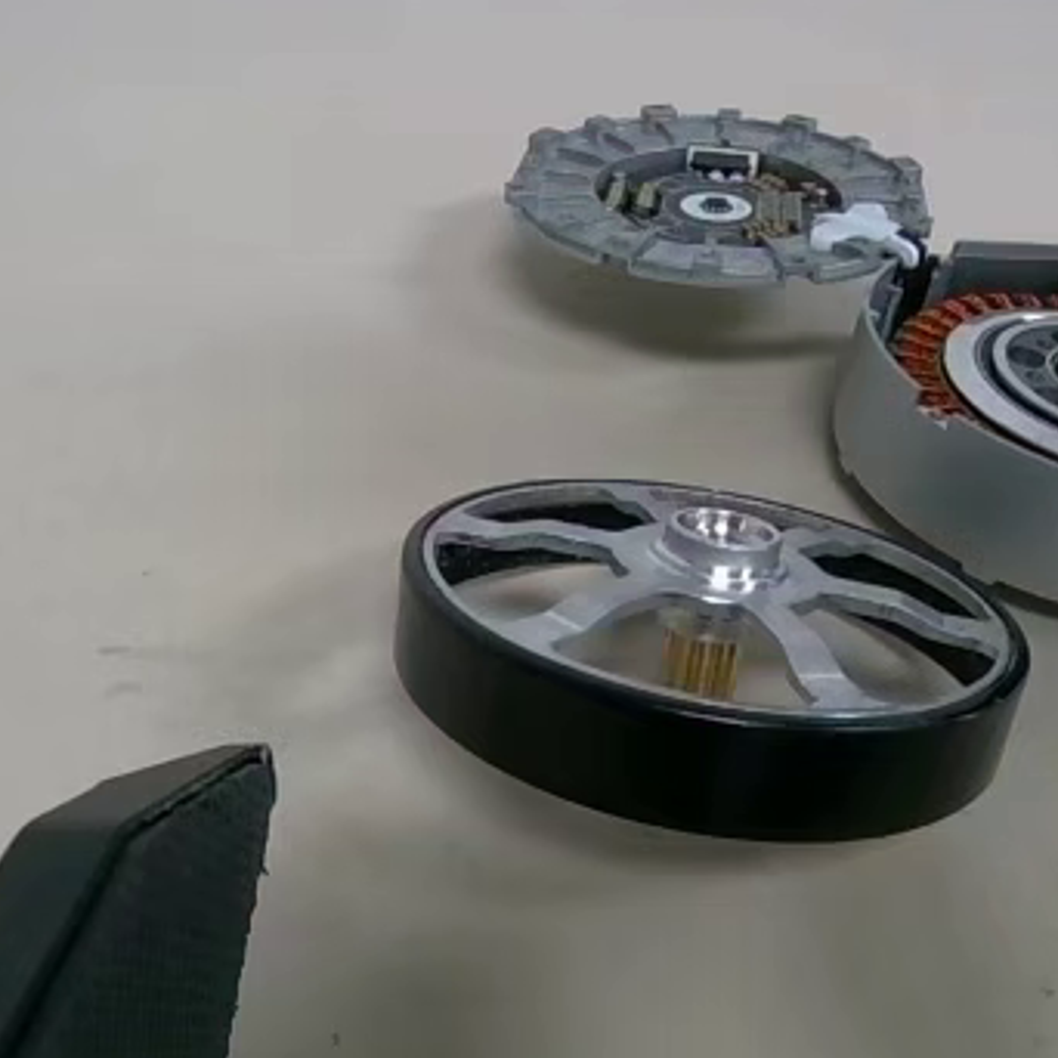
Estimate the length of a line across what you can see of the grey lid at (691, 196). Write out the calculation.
Real size ~ 8.8 cm
Opposite edges: (505, 187), (925, 208)
Size in the image = sqrt((925 - 505)**2 + (208 - 187)**2) = 421 px
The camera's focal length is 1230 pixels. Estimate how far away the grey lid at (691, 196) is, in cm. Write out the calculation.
Depth = focal length * real size / size in the image = 1230 * 8.8 / 421 = 25.7 cm
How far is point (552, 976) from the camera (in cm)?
14.6
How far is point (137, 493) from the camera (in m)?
0.204
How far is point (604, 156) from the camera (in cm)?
27.2
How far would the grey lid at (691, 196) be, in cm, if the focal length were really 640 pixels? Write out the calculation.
Depth = focal length * real size / size in the image = 640 * 8.8 / 421 = 13.4 cm
